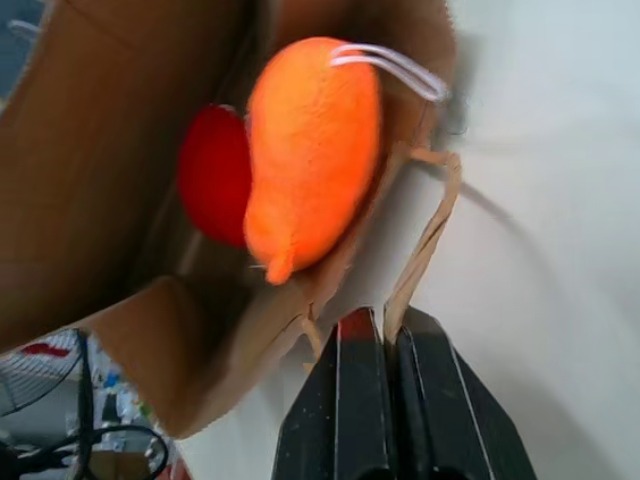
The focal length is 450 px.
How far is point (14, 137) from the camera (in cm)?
17.2
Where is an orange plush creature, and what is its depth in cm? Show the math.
Position in the image: (314, 108)
Edges: (310, 263), (317, 38)
Size in the image = √((317 − 310)² + (263 − 38)²) = 225 px
True size ≈ 8.3 cm
Depth = focal length × true size ÷ size in the image = 450 × 8.3 ÷ 225 = 16.6 cm
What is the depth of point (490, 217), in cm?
15.9
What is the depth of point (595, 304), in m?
0.13
